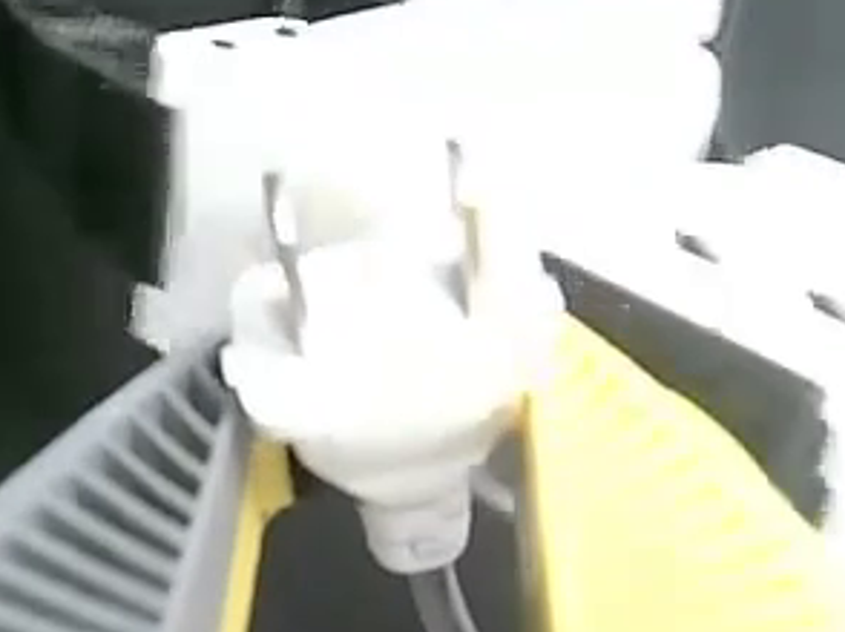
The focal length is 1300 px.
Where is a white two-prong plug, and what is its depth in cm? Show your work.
Pixel: (383, 351)
Edges: (242, 277), (519, 404)
Span in the image = √((519 − 242)² + (404 − 277)²) = 305 px
True span ≈ 2.8 cm
Distance from the camera = focal length × true span ÷ span in the image = 1300 × 2.8 ÷ 305 = 11.9 cm
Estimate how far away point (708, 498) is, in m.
0.099
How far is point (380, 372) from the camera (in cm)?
11.1
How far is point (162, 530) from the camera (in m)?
0.095
